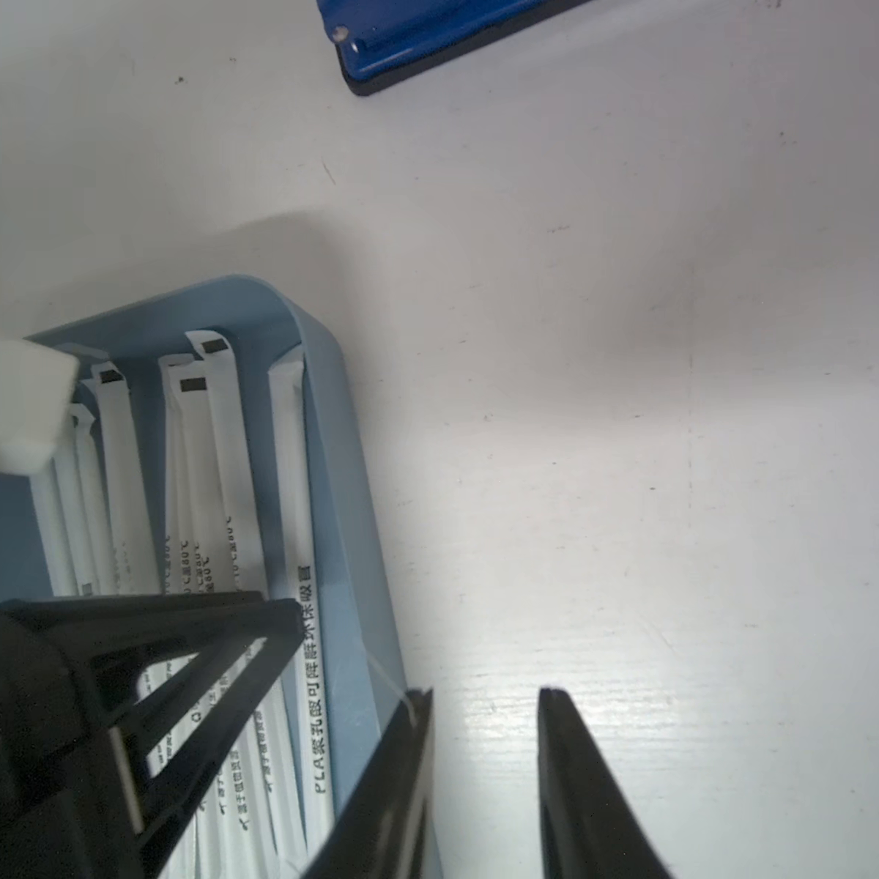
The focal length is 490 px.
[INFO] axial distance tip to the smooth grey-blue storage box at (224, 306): 13.7 cm
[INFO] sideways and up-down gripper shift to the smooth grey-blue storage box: Left by 10.1 cm, up by 4.3 cm
